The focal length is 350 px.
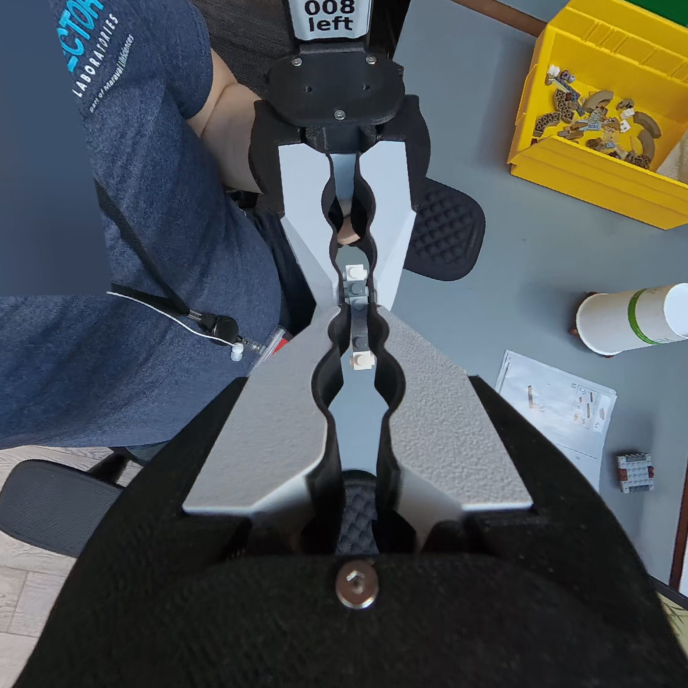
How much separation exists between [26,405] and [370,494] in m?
0.337

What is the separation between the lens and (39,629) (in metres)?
1.053

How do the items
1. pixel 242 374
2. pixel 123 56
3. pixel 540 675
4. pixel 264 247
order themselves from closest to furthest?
pixel 540 675
pixel 123 56
pixel 242 374
pixel 264 247

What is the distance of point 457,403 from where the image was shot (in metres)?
0.085

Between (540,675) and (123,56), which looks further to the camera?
(123,56)

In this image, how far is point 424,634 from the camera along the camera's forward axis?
4.5 cm

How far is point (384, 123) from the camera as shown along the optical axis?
18.3 centimetres

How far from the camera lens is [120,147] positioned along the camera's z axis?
258 millimetres

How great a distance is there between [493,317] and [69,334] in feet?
1.515

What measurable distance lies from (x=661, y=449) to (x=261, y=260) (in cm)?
61.7

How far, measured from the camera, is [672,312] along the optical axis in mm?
367

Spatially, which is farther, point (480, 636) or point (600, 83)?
point (600, 83)

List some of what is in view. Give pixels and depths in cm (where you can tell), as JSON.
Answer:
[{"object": "paper cup", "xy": [643, 318], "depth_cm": 38.7}, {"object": "small lego assembly", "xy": [359, 328]}, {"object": "instruction sheet", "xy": [557, 409], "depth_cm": 47.7}, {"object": "grey table", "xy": [534, 282], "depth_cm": 49.0}, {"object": "small grey sub-assembly", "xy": [634, 471], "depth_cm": 46.3}]

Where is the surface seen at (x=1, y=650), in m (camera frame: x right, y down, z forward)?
(-0.931, 0.840, 1.040)

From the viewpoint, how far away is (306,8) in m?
0.168

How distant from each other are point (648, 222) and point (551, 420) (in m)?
0.340

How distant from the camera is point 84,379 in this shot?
0.976 ft

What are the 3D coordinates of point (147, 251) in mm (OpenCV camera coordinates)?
(-156, -75, 294)
